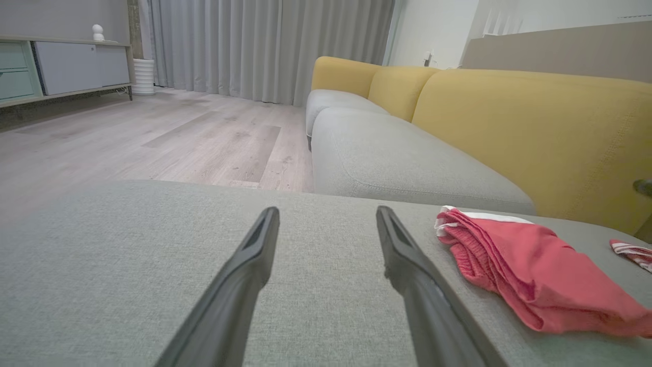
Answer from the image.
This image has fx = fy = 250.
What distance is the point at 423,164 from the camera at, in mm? 676mm.
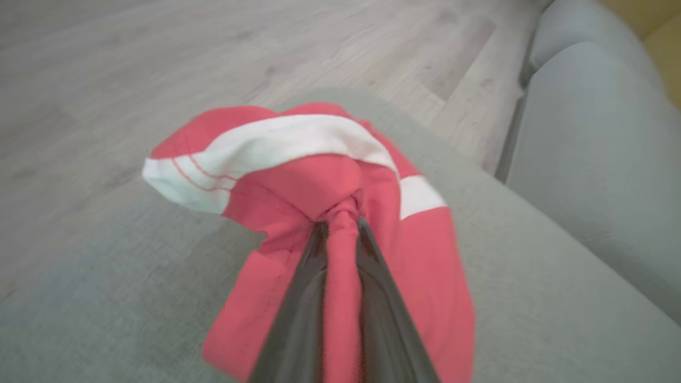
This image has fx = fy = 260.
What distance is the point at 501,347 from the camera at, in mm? 190mm.
